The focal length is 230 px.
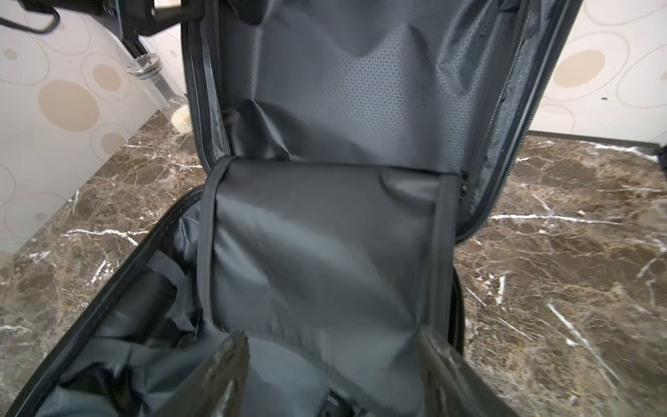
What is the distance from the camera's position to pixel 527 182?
0.397 metres

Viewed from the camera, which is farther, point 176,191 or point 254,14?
point 176,191

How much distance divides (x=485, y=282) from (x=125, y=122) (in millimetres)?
935

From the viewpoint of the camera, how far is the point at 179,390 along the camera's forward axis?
0.062 metres

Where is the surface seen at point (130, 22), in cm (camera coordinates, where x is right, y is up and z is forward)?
(-17.6, 14.9, 20.2)

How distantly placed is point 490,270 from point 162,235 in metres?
0.435

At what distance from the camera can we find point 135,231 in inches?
18.07

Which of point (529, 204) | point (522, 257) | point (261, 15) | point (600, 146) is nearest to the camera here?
point (261, 15)

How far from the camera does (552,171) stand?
0.402 m

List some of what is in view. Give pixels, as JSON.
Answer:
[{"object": "open zipper track", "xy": [501, 179]}, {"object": "clear glass jar", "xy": [155, 83]}]

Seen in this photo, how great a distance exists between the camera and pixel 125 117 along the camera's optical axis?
2.176ft

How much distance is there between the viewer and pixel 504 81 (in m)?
0.167

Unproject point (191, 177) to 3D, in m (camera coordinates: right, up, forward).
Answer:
(-0.312, 0.060, 0.515)

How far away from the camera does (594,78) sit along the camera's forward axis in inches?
15.19

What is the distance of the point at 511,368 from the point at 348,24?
390 mm

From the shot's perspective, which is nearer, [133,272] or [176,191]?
[133,272]

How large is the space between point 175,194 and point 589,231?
0.731 m

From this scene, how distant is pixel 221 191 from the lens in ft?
0.762
